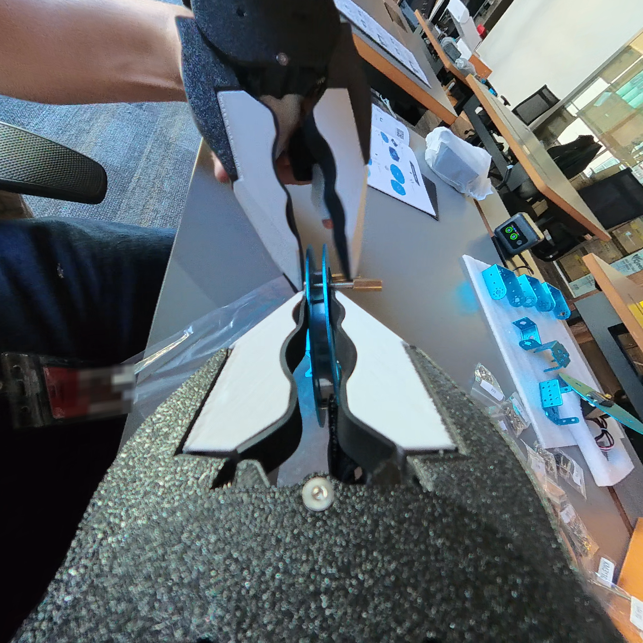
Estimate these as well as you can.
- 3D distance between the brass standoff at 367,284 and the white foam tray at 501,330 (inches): 14.7
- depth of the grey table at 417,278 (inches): 14.8
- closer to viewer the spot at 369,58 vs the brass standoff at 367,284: brass standoff at 367,284
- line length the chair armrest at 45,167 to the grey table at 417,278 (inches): 18.6
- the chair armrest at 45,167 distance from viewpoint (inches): 12.3
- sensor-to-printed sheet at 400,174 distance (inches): 19.6
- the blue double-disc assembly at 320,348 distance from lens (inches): 5.0
